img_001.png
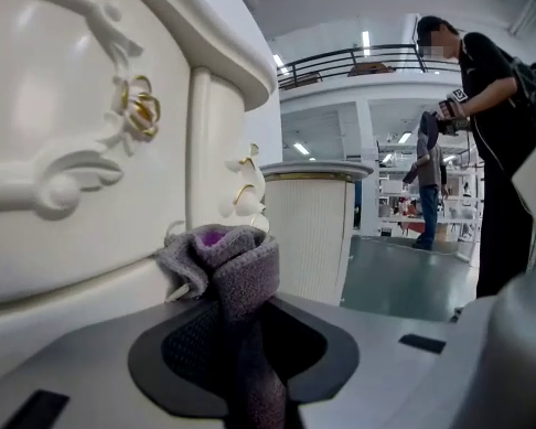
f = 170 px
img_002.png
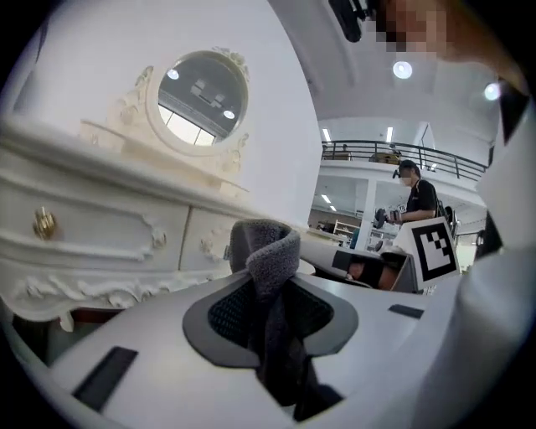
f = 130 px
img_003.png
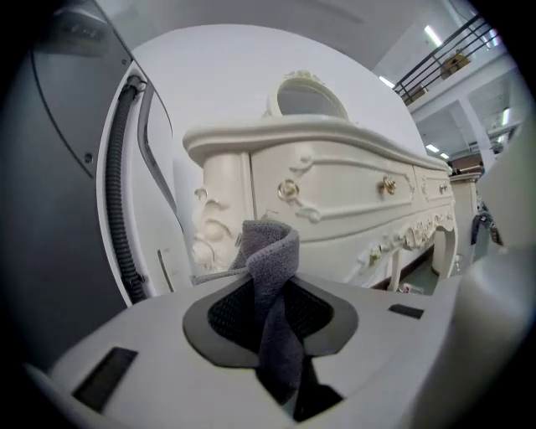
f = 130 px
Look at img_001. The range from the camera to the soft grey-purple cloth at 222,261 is four inches.
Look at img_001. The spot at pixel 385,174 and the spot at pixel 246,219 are one hundred thirty-eight inches apart.
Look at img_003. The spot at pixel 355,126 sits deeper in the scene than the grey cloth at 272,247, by two inches.
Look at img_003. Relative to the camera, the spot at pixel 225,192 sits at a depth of six inches.
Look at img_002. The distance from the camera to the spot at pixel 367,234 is one hundred one inches.
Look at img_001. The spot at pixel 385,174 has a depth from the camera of one hundred nine inches.
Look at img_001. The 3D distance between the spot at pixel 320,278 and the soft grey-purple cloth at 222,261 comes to twenty-five inches.
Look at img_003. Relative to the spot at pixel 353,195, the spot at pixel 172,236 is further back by six inches.
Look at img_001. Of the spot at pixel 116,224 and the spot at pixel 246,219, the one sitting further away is the spot at pixel 246,219.
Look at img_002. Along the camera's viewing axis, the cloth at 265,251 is four inches out.
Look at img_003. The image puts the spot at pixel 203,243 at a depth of five inches.
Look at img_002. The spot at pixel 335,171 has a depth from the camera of one hundred twenty-eight inches.
